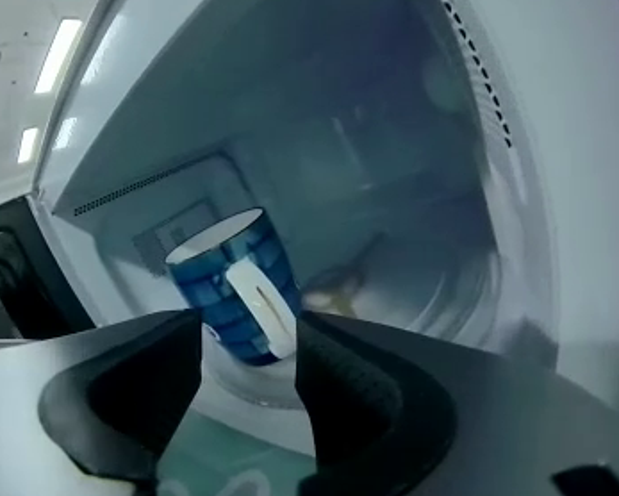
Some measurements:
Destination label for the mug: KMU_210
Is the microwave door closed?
No, it's open.

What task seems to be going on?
Moving a mug in or out of a microwave

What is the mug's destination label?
The mug's destination label is KMU_210.

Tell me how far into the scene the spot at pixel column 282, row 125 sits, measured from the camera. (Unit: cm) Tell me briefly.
Roughly 33.2 centimeters.

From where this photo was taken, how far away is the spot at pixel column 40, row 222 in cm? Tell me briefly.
Estimated at 16.6 centimeters.

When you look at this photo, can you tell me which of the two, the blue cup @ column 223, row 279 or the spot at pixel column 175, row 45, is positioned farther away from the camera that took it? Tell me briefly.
My answer is the blue cup @ column 223, row 279.

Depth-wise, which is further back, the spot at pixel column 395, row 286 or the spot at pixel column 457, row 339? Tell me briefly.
The spot at pixel column 395, row 286 is the farther one.

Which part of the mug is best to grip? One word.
Handle

